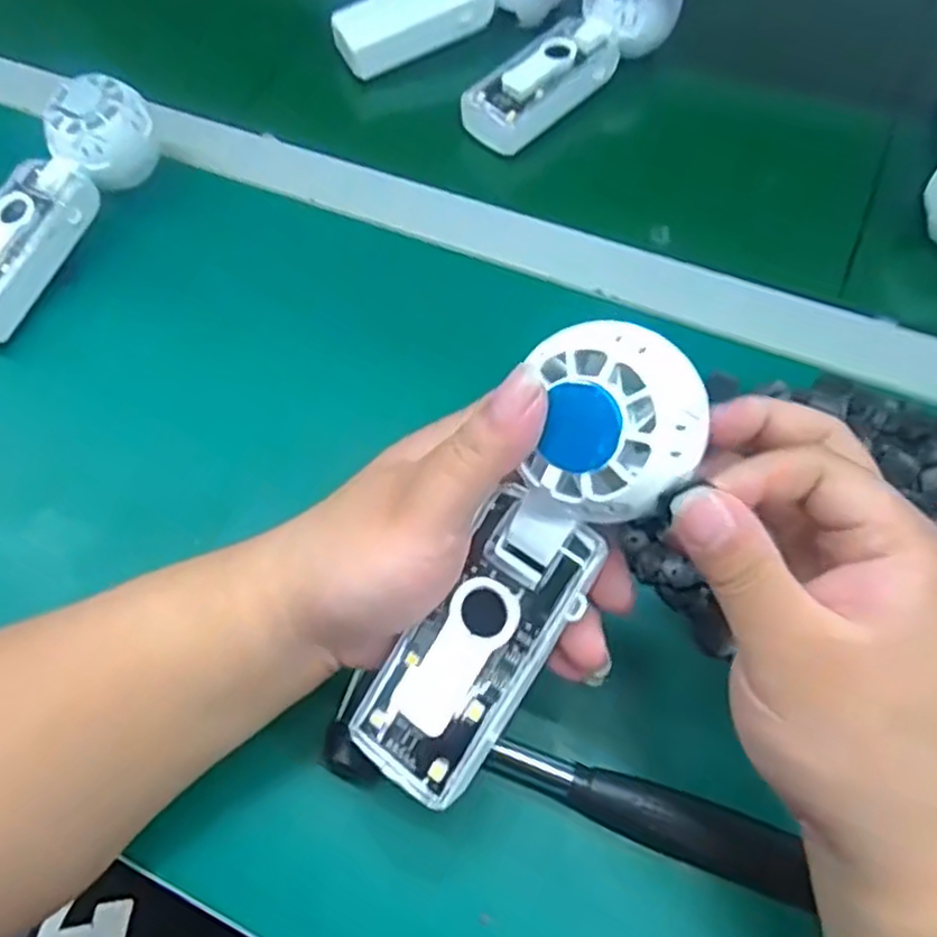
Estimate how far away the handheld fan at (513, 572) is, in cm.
25.1
